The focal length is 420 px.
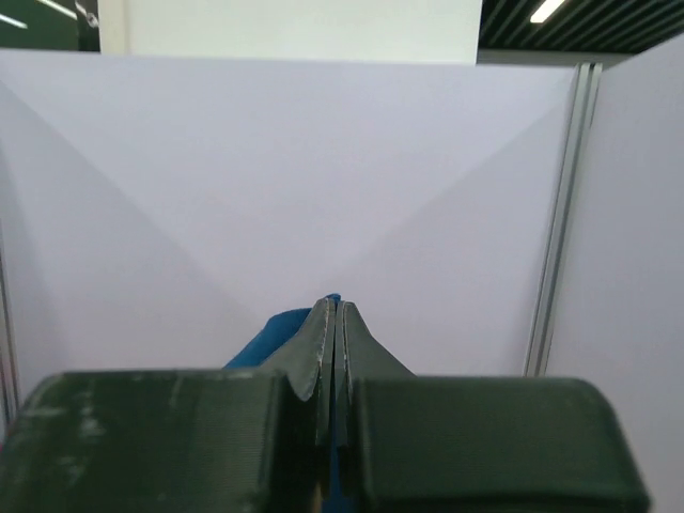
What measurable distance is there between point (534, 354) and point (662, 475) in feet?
1.10

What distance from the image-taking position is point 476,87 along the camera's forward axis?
74.5cm

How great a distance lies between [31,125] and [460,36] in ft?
2.98

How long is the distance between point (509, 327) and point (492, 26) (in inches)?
171.36

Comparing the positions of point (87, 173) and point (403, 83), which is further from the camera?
point (87, 173)

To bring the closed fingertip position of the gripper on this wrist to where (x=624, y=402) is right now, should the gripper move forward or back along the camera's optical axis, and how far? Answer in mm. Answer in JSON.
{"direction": "forward", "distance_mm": 403}

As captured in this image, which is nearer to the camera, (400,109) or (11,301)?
(400,109)

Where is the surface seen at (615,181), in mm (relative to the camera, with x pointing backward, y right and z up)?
(-631, 413, 114)

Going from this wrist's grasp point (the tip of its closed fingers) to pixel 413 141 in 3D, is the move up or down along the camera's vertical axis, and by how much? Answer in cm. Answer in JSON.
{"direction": "up", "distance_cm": 23.1}

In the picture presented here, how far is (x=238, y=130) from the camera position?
812 millimetres

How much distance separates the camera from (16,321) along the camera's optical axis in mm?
972

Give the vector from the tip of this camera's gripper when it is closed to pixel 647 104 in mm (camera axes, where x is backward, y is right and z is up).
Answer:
(-428, 426, 230)

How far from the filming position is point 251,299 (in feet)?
2.92

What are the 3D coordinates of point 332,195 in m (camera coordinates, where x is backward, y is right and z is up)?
(-0.820, -0.021, 0.119)

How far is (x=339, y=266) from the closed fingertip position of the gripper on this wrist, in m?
0.70

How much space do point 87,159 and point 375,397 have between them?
39.64 inches

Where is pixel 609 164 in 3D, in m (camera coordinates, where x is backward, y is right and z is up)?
(-0.651, 0.418, 0.145)

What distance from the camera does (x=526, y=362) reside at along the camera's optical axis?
841 mm

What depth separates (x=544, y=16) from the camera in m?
3.76

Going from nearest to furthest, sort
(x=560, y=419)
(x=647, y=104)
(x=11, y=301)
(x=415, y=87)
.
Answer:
(x=560, y=419), (x=647, y=104), (x=415, y=87), (x=11, y=301)

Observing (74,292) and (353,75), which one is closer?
(353,75)

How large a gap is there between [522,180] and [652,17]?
3804 millimetres

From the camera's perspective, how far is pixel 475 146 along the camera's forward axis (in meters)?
0.77

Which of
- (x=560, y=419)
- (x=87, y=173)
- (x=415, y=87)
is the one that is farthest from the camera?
(x=87, y=173)

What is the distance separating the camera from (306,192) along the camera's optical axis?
2.709 ft

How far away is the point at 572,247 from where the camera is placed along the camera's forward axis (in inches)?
29.36

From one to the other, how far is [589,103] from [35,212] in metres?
1.12
